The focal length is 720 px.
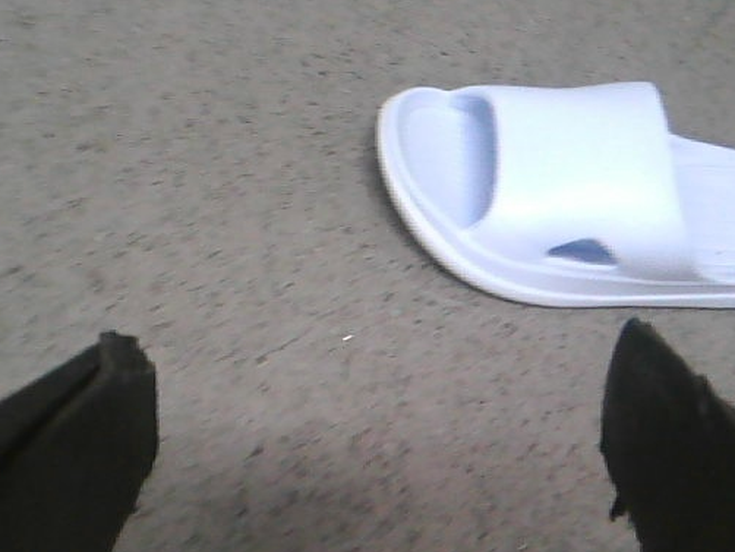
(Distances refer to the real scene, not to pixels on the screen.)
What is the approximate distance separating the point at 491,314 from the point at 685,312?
0.322ft

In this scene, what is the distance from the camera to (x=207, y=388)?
26.4 centimetres

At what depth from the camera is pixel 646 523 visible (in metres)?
0.094

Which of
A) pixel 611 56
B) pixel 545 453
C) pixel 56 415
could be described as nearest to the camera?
pixel 56 415

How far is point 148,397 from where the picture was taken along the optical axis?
0.102m

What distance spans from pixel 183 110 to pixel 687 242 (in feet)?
0.739

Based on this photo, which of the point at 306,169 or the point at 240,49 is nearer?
the point at 306,169

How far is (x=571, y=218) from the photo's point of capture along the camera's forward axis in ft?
0.969

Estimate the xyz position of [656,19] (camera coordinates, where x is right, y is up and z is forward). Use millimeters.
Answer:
(187, 166, 452)

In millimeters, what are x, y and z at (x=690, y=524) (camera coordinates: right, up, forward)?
(38, -29, 85)

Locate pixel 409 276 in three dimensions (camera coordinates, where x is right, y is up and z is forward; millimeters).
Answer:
(18, 0, 308)

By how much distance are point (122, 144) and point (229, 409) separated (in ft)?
0.406

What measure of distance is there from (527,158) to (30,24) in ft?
0.751

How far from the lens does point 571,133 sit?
30.5cm

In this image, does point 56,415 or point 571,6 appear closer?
point 56,415

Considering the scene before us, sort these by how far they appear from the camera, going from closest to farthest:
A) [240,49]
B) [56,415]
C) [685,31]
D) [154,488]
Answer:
[56,415] < [154,488] < [240,49] < [685,31]

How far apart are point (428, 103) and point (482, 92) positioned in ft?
0.085

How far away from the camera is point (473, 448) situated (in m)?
0.277

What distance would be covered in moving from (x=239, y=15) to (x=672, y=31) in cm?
27.7

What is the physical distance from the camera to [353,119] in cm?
34.5

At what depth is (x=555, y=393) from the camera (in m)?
0.298

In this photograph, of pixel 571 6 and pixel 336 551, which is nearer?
pixel 336 551

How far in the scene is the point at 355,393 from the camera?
27.7 centimetres
